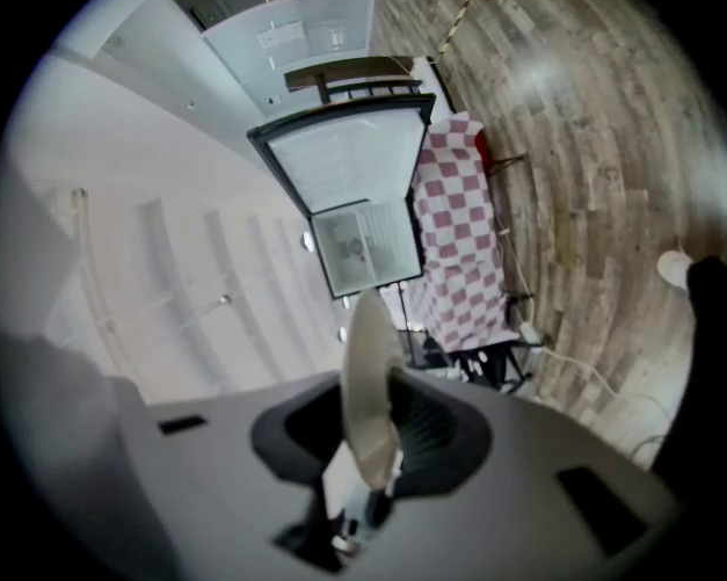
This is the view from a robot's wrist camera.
farther one between the point at 336,162 and the point at 387,133:
The point at 336,162.
d(the point at 337,213, the point at 274,165):
416 mm.
the point at 402,151 z-depth:
415 mm.
direct distance the point at 347,412–the point at 387,133:
545 mm.
the point at 274,165-to-point at 326,205 depth gap:
241 mm.
